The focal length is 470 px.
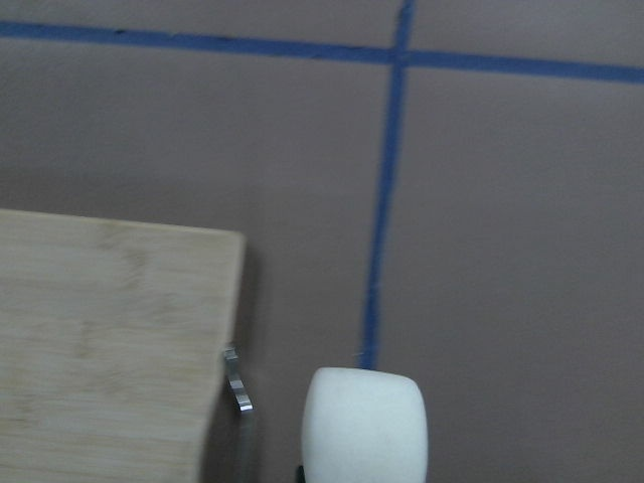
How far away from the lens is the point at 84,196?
0.270 m

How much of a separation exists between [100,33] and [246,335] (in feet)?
0.656

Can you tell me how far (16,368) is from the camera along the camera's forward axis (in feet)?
0.811

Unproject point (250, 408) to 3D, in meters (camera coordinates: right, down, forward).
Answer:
(-0.040, 0.090, 0.256)

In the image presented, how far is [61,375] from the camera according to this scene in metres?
0.247

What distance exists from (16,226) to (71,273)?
41 mm

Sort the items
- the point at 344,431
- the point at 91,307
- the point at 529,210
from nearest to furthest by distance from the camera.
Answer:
the point at 344,431 < the point at 91,307 < the point at 529,210

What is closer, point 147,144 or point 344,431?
point 344,431

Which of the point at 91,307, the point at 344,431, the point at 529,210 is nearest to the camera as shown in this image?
the point at 344,431

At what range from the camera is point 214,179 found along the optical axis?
0.889ft

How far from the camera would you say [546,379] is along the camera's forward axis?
0.262m

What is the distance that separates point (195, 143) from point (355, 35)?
0.375 feet

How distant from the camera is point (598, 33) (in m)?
0.279

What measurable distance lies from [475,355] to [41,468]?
0.239 m

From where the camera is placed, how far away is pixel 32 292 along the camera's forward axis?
0.250 metres

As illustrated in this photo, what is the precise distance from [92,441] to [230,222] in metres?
0.136

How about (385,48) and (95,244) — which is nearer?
(95,244)

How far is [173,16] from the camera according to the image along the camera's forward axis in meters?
0.280

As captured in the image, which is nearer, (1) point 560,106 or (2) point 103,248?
(2) point 103,248

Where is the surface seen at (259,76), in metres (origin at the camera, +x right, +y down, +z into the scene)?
(-0.037, -0.099, 0.277)

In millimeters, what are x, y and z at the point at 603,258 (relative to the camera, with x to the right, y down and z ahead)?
(161, 8, 268)

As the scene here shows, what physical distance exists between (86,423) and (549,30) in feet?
1.127

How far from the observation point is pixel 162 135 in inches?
10.79
